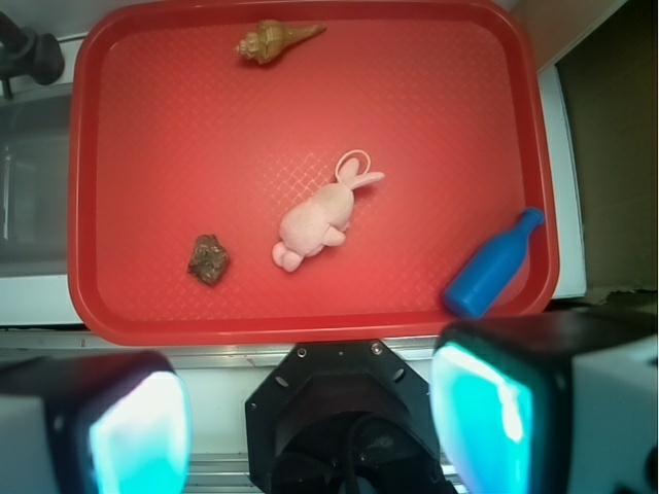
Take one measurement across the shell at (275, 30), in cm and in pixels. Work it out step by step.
Actual size ~ 2.5 cm
Edges: (269, 21), (286, 48)
Size in the image = sqrt((286 - 269)**2 + (48 - 21)**2) = 32 px
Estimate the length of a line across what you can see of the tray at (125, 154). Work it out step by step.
Actual size ~ 40.7 cm
Edges: (70, 172), (550, 172)
Size in the image = 550 - 70 = 480 px
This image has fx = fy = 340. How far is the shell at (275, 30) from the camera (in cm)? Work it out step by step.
Depth = focal length * actual size / size in the image = 340 * 2.5 / 32 = 26.6 cm
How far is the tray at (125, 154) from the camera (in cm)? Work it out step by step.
Depth = focal length * actual size / size in the image = 340 * 40.7 / 480 = 28.8 cm
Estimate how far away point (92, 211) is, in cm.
28.0
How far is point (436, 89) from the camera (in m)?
0.30
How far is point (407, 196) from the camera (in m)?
0.29
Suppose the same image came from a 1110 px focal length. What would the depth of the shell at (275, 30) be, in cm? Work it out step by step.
Depth = focal length * actual size / size in the image = 1110 * 2.5 / 32 = 86.7 cm
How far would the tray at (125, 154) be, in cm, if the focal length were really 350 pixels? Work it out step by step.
Depth = focal length * actual size / size in the image = 350 * 40.7 / 480 = 29.7 cm
